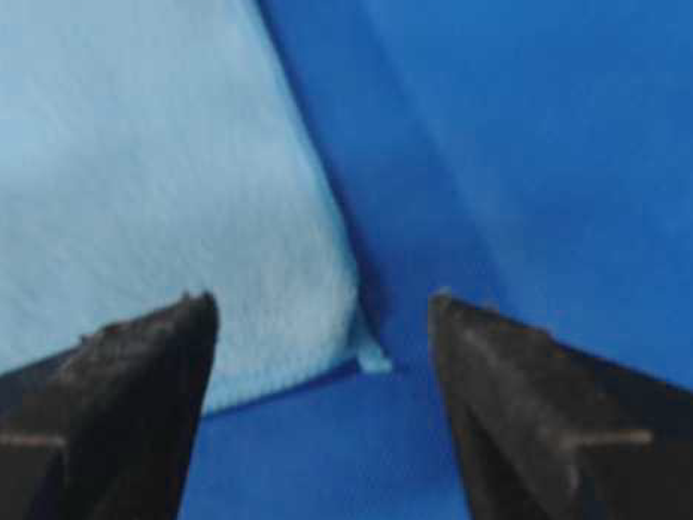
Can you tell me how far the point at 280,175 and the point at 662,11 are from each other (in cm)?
11.7

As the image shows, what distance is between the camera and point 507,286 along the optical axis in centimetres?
24.7

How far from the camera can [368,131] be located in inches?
10.32

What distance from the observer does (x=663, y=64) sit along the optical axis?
0.877 ft

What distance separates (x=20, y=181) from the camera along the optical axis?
0.835ft

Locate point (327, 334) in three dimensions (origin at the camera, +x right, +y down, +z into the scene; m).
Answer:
(-0.005, 0.019, 0.243)

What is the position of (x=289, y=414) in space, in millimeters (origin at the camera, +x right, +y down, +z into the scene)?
(-14, 38, 237)

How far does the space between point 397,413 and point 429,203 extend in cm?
5.6

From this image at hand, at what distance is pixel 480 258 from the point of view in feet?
0.819

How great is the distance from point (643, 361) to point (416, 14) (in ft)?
0.374

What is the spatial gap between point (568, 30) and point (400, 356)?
0.343ft

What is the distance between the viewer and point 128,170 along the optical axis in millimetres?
257

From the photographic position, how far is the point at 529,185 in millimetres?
256

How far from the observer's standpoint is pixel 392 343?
9.57 inches

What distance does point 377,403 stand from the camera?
9.36 inches

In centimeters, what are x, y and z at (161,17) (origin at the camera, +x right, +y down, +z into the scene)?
(-5.2, -6.8, 27.2)

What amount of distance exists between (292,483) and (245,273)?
0.178 feet

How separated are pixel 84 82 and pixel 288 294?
0.273ft
